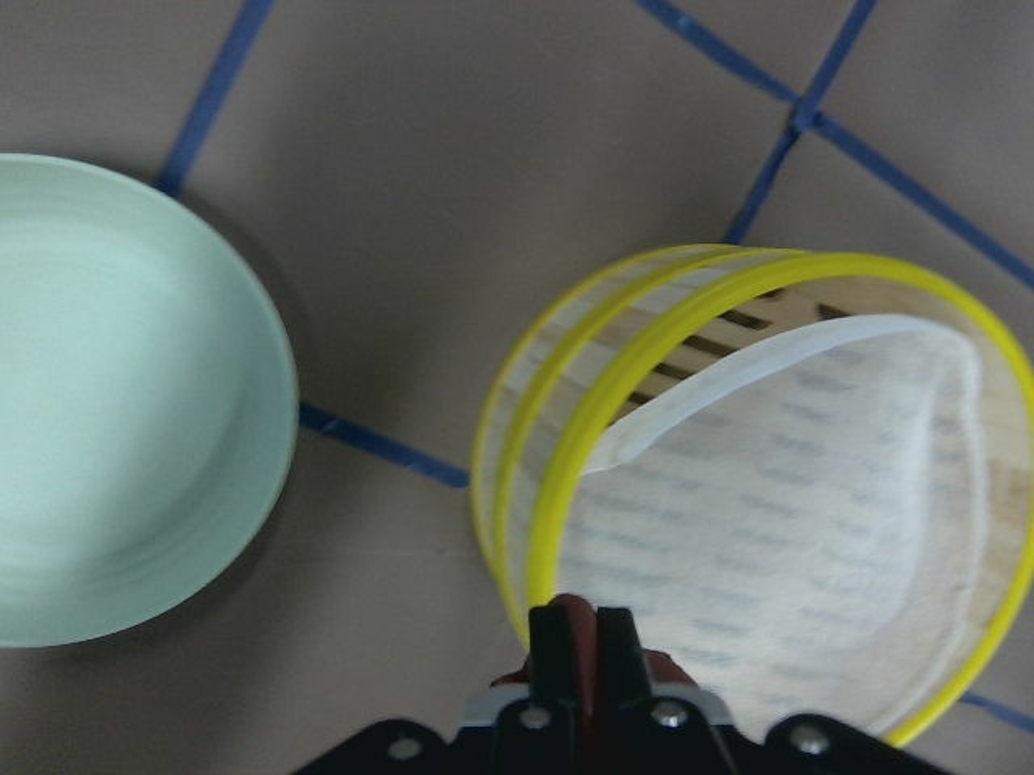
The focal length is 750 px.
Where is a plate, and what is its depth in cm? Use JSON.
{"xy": [149, 386], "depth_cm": 30.7}
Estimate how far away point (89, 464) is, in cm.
30.5
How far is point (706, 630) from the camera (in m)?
0.31
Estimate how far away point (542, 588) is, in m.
0.24
